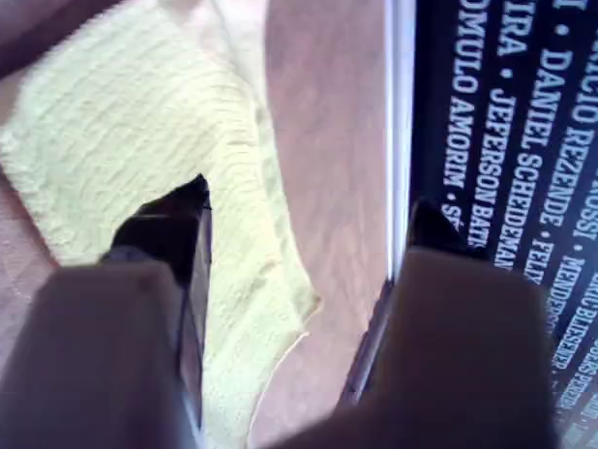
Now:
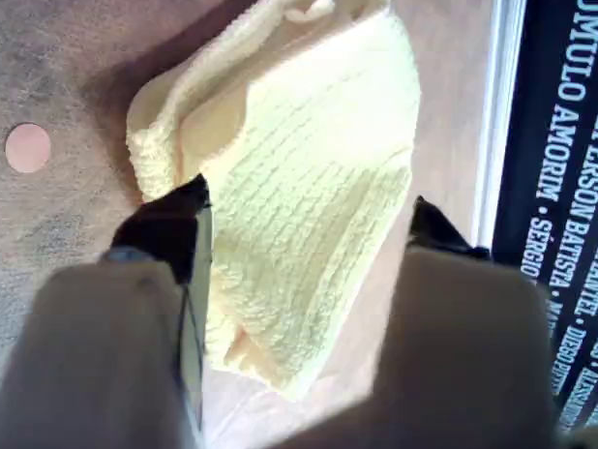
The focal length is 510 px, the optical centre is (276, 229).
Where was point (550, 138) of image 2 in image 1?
[451, 128]
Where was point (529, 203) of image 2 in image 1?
[439, 192]
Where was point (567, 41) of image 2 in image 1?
[457, 37]
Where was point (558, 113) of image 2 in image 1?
[455, 105]
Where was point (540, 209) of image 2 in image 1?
[449, 196]
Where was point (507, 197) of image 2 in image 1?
[418, 187]
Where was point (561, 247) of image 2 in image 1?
[470, 230]
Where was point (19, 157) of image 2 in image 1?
out of view
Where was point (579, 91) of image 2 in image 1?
[472, 83]
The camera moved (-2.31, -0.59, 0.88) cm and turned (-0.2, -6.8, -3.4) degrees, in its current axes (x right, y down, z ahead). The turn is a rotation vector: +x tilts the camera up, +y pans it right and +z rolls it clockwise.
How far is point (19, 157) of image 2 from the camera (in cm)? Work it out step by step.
Match in image 1: out of view, so can't triangulate
Estimated depth ≈ 11.9 cm
